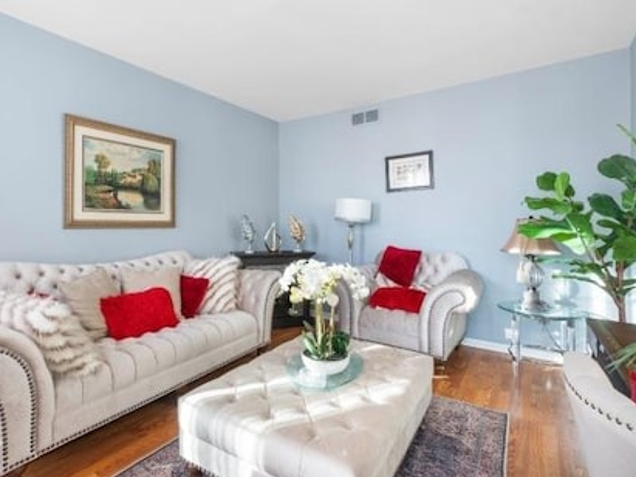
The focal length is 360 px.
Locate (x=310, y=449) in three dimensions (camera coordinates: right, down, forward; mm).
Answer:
(-39, 709, 1214)

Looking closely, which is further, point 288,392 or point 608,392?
point 288,392

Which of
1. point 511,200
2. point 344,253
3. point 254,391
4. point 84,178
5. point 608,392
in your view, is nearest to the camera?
point 608,392

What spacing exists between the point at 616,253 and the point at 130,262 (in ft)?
10.00

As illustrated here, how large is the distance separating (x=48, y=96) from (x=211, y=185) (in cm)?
158

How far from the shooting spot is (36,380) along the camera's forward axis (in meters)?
1.39

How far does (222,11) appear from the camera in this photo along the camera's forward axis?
2.18 m

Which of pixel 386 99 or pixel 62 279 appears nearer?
pixel 62 279

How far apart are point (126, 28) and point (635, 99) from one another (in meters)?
3.69

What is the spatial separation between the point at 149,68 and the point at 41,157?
47.4 inches

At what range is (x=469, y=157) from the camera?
3535mm

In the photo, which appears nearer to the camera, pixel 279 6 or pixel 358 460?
pixel 358 460

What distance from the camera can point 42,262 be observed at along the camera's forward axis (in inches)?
90.4

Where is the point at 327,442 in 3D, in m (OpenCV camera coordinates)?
(0.02, 0.70, 1.25)

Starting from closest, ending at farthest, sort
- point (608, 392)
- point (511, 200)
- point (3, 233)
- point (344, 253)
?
point (608, 392), point (3, 233), point (511, 200), point (344, 253)

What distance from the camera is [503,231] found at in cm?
343

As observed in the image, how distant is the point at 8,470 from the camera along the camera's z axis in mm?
1333

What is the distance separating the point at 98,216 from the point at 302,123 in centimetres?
265

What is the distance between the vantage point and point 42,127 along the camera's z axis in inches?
88.6

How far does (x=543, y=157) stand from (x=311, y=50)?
2.18 metres

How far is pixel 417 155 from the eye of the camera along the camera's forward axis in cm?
375

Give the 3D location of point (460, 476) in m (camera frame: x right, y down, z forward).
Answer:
(0.62, 1.07, 1.71)

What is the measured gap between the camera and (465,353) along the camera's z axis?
11.0 feet
